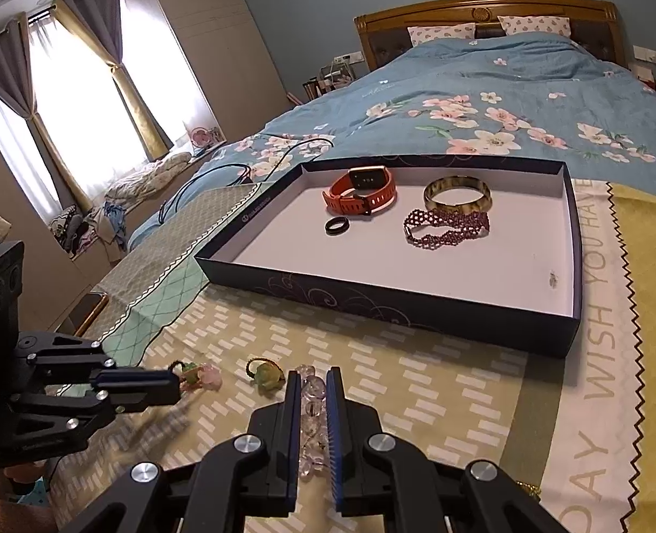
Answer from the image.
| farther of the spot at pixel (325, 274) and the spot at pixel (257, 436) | spot at pixel (325, 274) |
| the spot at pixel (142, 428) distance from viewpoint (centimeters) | 18.7 |
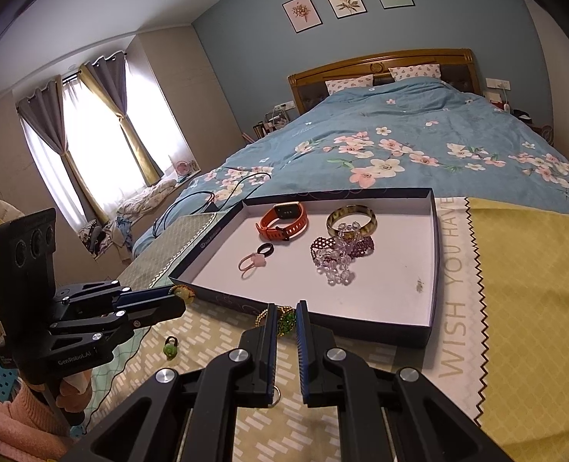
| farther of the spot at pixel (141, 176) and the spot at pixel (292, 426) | spot at pixel (141, 176) |
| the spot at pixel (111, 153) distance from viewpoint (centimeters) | 191.6 |
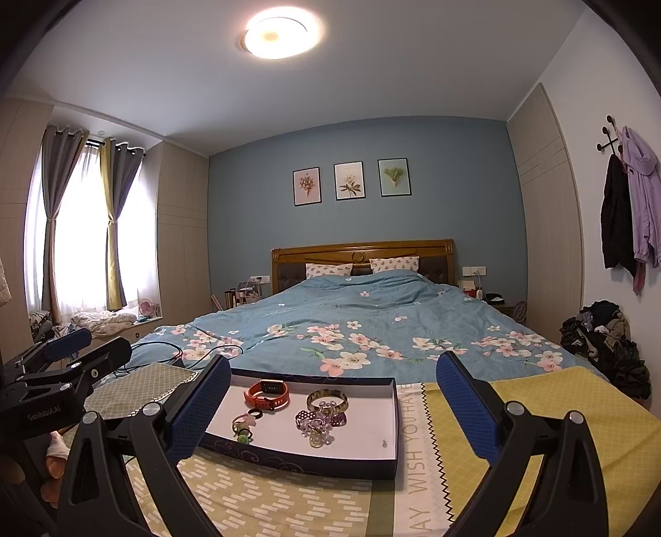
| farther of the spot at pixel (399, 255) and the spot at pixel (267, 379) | spot at pixel (399, 255) |
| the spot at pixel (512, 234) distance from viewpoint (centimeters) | 206.3 |
